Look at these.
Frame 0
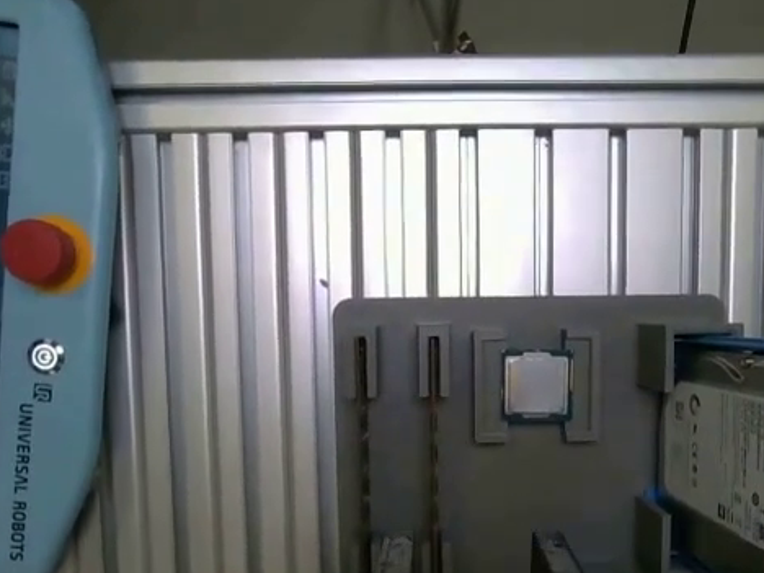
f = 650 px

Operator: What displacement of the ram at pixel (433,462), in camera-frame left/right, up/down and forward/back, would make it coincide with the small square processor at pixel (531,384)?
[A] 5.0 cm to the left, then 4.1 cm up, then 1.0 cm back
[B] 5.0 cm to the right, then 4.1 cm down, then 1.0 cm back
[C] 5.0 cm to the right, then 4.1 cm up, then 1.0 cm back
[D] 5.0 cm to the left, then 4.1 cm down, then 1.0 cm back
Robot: C
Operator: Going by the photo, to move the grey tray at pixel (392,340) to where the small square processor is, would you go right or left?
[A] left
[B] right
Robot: B
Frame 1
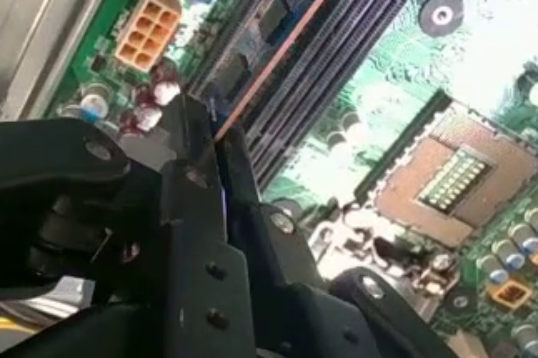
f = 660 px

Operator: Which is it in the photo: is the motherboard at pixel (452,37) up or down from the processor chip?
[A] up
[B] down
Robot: A
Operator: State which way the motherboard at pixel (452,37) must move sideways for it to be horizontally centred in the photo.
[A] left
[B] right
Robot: A
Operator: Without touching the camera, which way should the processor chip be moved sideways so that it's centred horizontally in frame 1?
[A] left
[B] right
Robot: A
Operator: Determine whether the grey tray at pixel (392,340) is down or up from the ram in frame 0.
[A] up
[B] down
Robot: A
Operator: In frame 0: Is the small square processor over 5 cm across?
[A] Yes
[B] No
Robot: B
